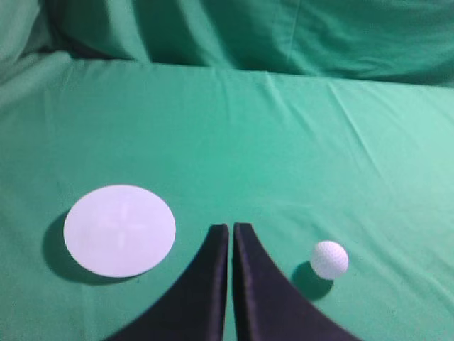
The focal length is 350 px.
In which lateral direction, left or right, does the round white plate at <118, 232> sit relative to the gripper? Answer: left
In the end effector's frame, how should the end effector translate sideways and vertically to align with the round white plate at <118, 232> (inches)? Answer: left: 4.9 in, down: 5.6 in
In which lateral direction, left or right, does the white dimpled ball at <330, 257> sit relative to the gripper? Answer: right
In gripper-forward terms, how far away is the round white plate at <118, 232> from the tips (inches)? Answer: roughly 9.1 in
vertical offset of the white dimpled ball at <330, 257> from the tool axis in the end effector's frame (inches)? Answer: down: 6.1 in
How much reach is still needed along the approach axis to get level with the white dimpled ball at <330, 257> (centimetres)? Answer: roughly 20.4 cm
